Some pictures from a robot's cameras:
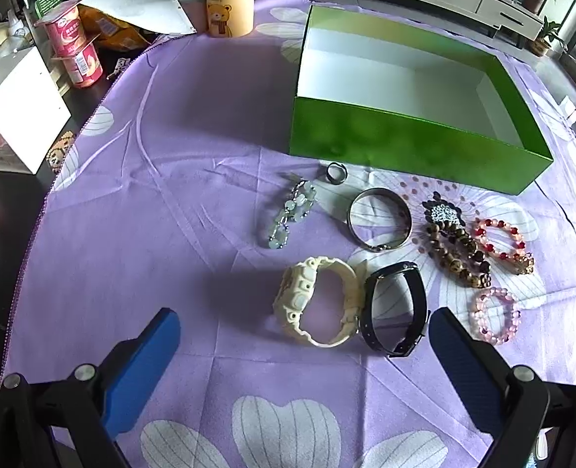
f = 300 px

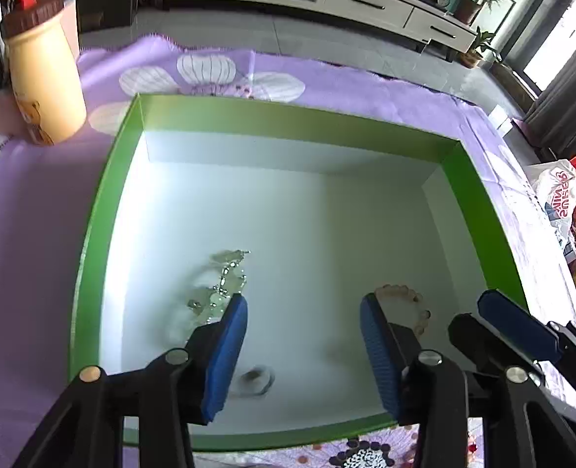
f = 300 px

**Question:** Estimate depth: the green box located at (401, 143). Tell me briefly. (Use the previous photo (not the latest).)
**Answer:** 24.4 cm, roughly.

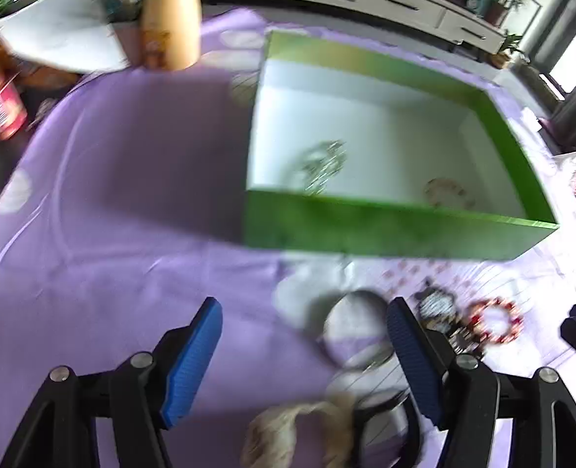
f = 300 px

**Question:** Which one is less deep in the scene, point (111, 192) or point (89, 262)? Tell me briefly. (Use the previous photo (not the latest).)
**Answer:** Going with point (89, 262).

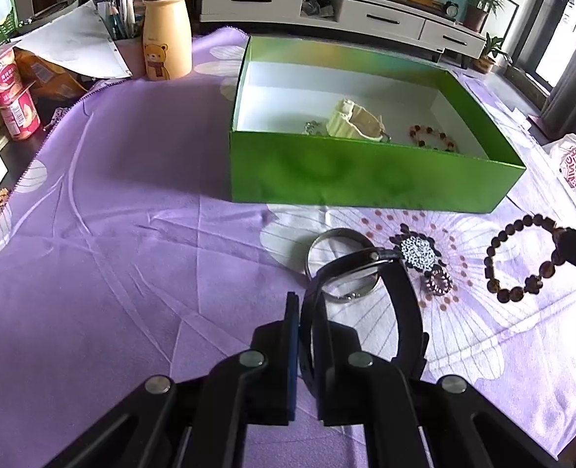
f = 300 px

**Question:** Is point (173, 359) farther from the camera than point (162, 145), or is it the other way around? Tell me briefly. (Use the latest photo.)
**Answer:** Probably point (162, 145).

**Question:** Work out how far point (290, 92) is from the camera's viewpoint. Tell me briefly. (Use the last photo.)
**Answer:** 36.1 cm or so.

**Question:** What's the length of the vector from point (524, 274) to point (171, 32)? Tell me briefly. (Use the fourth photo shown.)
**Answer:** Looks like 50.9 cm.

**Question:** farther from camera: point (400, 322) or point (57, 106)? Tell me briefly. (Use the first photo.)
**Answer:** Probably point (57, 106).

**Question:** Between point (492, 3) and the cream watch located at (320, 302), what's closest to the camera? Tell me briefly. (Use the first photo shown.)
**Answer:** the cream watch located at (320, 302)

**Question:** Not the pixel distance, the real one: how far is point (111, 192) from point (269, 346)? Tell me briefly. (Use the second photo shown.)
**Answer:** It comes to 13.8 cm.

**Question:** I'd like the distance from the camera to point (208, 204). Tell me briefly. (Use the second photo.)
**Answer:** Around 23.0 cm.

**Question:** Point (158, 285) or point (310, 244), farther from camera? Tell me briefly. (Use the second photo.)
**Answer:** Point (310, 244) is farther.

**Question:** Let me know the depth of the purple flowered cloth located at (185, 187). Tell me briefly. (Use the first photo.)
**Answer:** Looks like 26.0 cm.

